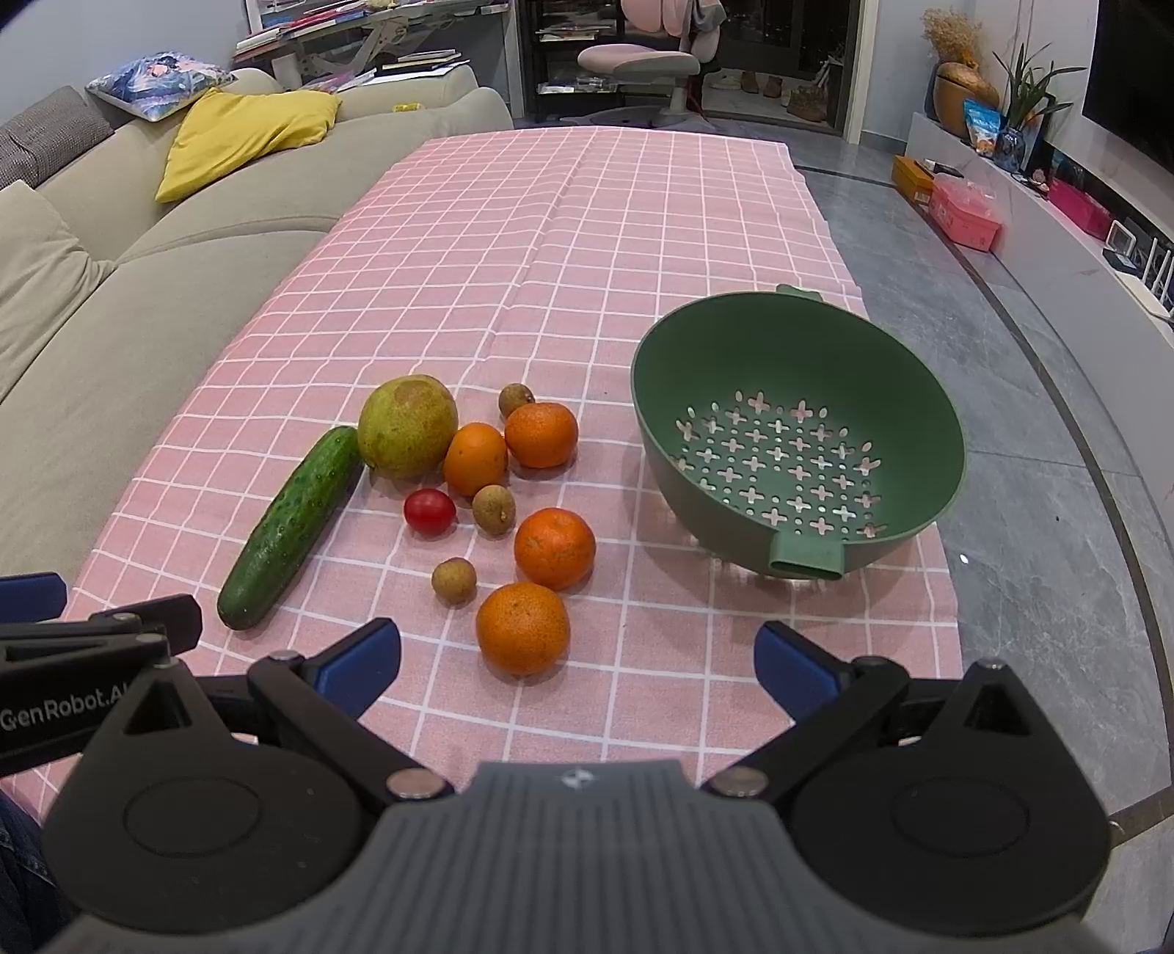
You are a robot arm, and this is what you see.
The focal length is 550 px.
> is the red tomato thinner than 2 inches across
yes
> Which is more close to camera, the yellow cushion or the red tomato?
The red tomato is closest.
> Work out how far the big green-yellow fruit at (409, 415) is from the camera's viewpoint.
12.2 inches from the camera.
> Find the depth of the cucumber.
11.3 inches.
